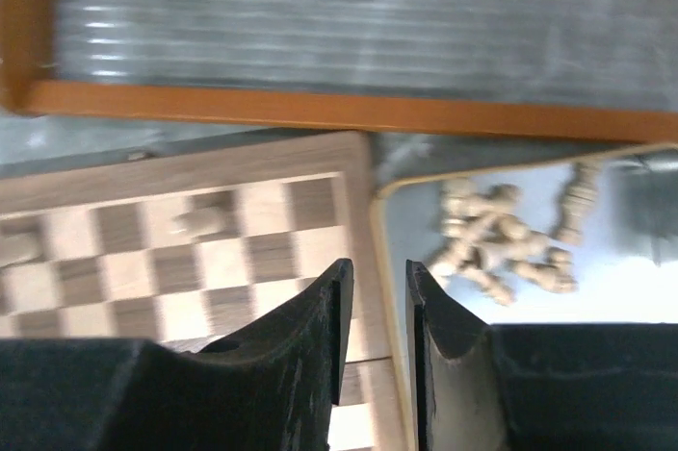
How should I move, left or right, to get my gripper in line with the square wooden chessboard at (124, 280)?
Left.
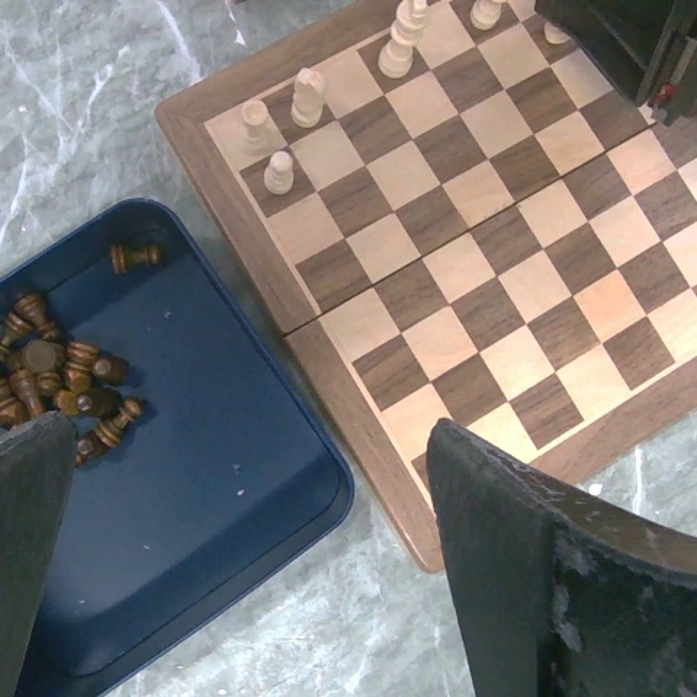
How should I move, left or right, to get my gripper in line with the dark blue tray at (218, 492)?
Left.
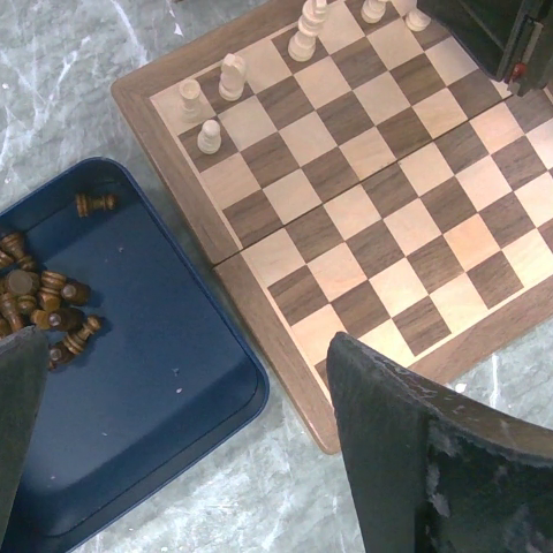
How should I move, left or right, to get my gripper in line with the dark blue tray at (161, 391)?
Left.
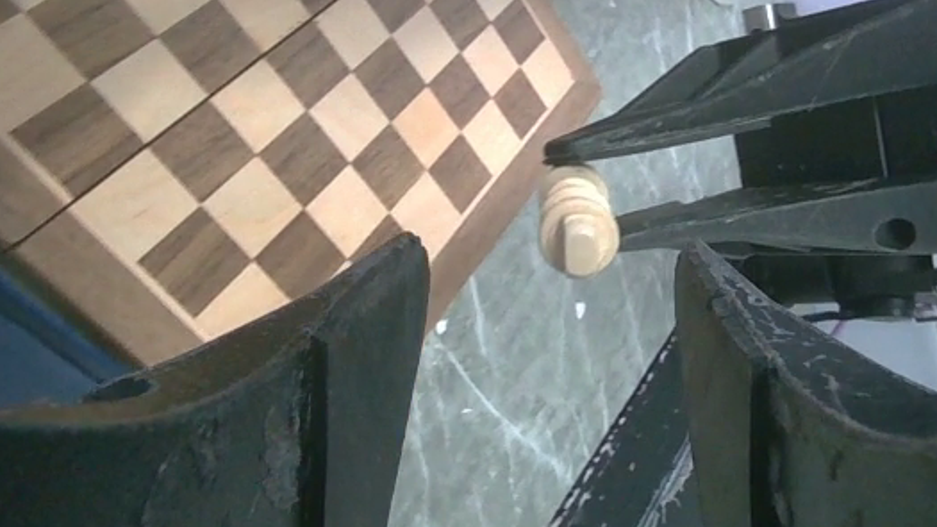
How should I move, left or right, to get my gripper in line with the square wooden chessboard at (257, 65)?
Left.
